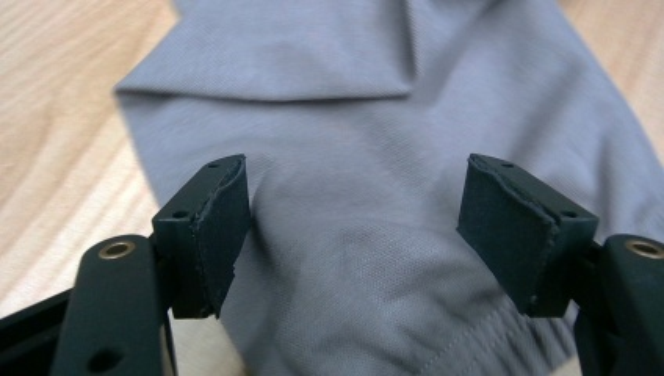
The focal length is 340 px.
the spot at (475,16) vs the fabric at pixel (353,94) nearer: fabric at pixel (353,94)
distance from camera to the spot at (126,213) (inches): 5
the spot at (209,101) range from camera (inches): 5
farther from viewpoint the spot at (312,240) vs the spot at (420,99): spot at (420,99)
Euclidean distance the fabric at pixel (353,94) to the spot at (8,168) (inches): 5
